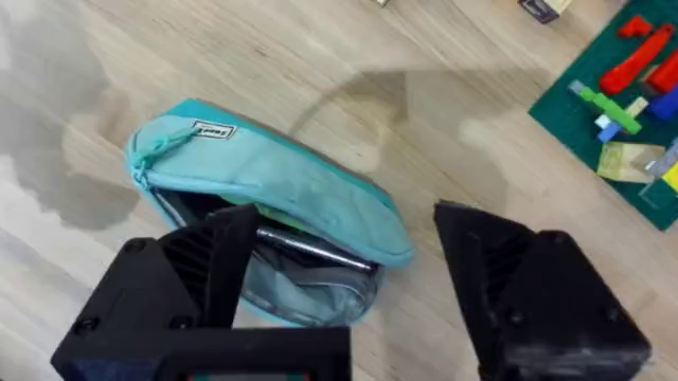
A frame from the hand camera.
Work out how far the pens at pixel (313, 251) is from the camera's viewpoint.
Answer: 12.4 inches.
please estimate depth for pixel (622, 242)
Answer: About 13.4 inches from the camera.
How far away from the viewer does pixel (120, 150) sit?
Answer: It's about 13.9 inches away.
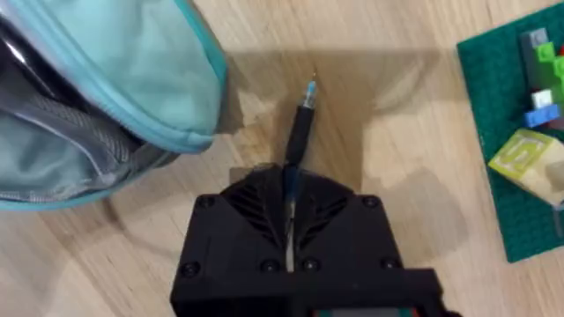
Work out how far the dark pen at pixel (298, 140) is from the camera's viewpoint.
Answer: 8.0 inches.
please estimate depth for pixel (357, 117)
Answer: About 7.8 inches from the camera.
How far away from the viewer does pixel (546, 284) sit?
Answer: It's about 9.3 inches away.
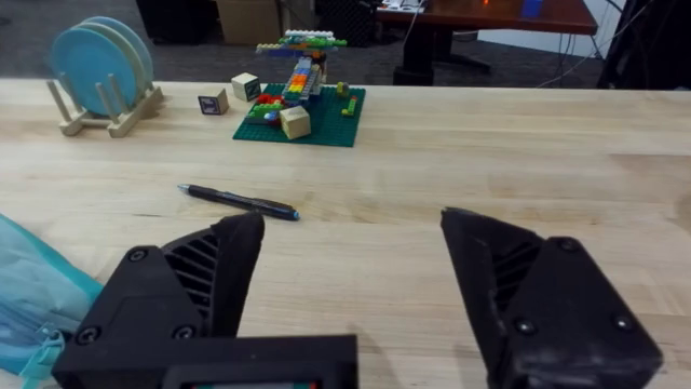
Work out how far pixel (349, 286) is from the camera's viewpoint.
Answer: 13.5 inches.
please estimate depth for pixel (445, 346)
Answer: About 11.8 inches from the camera.
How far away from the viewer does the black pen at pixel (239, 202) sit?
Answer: It's about 16.4 inches away.
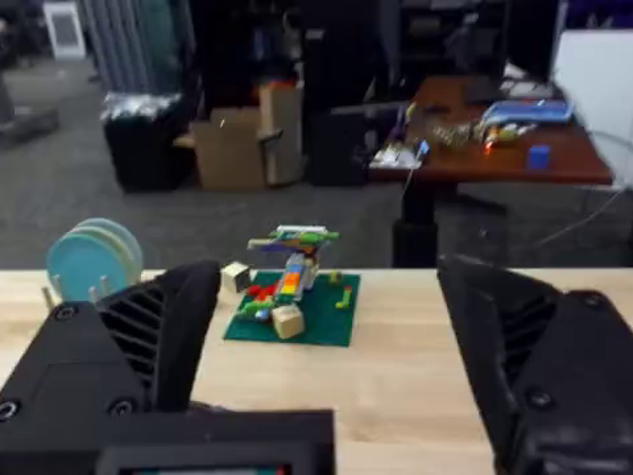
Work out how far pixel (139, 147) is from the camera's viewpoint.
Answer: 131.9 inches.
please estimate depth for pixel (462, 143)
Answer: About 62.5 inches from the camera.
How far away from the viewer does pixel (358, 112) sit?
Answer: It's about 125.1 inches away.
